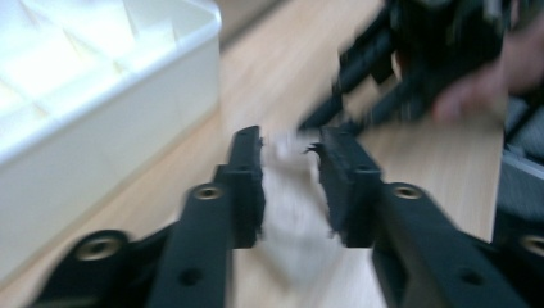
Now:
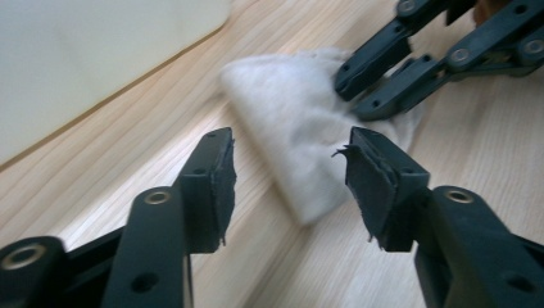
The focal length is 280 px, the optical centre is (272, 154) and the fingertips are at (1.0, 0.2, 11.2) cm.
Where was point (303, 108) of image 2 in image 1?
[274, 185]
